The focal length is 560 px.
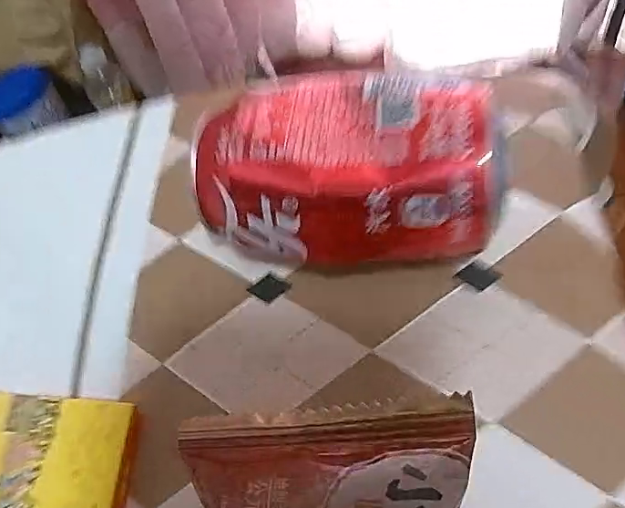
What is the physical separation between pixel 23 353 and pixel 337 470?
0.187 metres

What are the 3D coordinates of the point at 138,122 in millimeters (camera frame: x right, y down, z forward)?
(-95, -76, 297)

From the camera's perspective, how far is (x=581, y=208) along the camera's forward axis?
0.222 m

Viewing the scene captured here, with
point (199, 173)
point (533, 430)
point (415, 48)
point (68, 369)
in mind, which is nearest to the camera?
point (533, 430)

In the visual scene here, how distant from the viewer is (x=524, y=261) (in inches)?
8.29

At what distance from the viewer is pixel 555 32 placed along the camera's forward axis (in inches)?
33.29

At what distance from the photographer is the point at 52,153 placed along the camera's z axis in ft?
0.982

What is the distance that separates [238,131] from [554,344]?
0.443ft

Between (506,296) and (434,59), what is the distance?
76.9 cm

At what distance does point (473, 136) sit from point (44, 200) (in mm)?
219

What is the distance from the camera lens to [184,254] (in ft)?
0.780

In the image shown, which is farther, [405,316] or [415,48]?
[415,48]

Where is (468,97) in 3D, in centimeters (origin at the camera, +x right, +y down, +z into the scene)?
(5.1, -5.6, 18.2)

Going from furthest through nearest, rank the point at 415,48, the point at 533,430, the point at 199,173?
the point at 415,48, the point at 199,173, the point at 533,430

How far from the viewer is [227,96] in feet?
0.962

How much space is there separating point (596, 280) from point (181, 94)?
2.526 feet

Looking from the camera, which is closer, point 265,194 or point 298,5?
point 265,194

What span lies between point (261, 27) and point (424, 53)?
0.259 m

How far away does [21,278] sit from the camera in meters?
0.251

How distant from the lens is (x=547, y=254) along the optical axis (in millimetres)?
211

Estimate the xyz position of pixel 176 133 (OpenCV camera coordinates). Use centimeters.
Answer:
(-7.0, -6.5, 28.4)

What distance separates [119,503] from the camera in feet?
0.576

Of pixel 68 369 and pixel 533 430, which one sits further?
pixel 68 369
